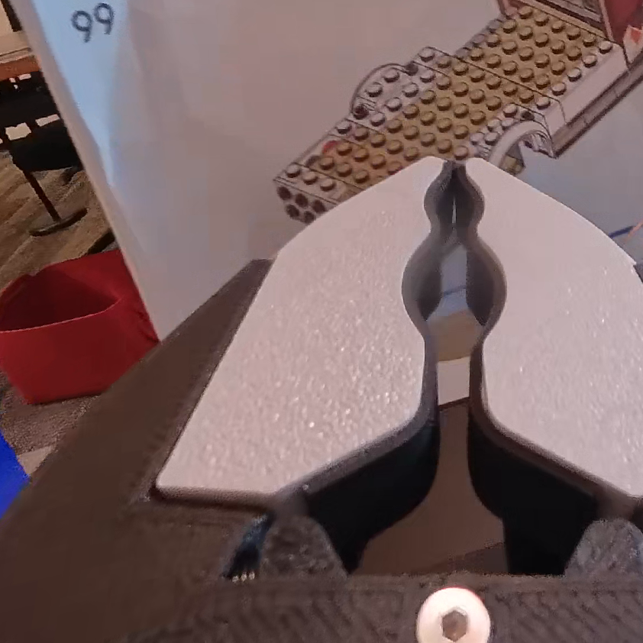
please estimate depth for the spot at 222,318
Answer in mm. 91 mm
How far is it from the spot at 222,318 over to the spot at 599,291? Answer in mm. 54 mm
the camera and the spot at 599,291 less than 100 mm apart? Answer yes or no. yes
How distant is the spot at 487,567 from the spot at 158,424? Answer in mm. 239 mm
Which is the more faraway one, the spot at 487,567 or the spot at 158,424? the spot at 487,567
Any idea how far the spot at 550,286 is from the spot at 592,207? Answer in mm. 68 mm
Does the camera see the spot at 550,286 from a shorter distance than the spot at 511,120? Answer yes or no. yes
Camera distance of the spot at 592,207? Answer in mm. 141 mm
